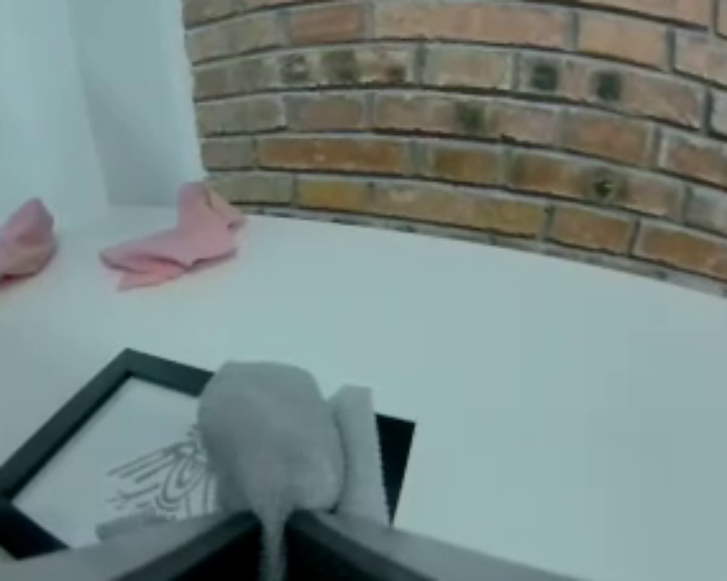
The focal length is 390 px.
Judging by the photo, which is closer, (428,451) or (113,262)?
(428,451)

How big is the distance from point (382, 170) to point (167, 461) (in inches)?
19.46

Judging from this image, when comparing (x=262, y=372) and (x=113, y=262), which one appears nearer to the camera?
(x=262, y=372)

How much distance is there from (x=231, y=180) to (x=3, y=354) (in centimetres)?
49.1

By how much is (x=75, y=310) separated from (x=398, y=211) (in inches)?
17.60

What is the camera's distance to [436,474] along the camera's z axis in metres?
0.146

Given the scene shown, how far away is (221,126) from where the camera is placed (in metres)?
0.573

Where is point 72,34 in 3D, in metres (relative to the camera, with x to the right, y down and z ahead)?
(-0.339, -0.335, 0.351)

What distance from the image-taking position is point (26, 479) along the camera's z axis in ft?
0.348

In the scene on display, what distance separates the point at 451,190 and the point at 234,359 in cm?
43.0

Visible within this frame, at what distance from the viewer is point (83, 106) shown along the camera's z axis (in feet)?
1.288

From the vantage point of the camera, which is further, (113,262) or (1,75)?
(1,75)

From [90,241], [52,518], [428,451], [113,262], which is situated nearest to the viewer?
[52,518]

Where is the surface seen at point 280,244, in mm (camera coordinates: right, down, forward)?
(-71, -41, 329)

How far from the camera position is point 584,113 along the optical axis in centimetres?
45.2

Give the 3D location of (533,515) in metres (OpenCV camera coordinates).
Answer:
(0.068, 0.083, 0.133)

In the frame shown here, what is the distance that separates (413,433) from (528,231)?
0.461m

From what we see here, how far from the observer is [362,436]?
13.2cm

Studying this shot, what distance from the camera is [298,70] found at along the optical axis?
50.9 centimetres

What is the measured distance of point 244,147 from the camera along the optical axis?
58.1cm

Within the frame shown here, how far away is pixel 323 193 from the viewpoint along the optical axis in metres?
0.587

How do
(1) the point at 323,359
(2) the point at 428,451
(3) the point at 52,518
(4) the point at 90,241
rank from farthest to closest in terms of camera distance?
(4) the point at 90,241 → (1) the point at 323,359 → (2) the point at 428,451 → (3) the point at 52,518

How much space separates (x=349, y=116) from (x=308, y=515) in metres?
0.526
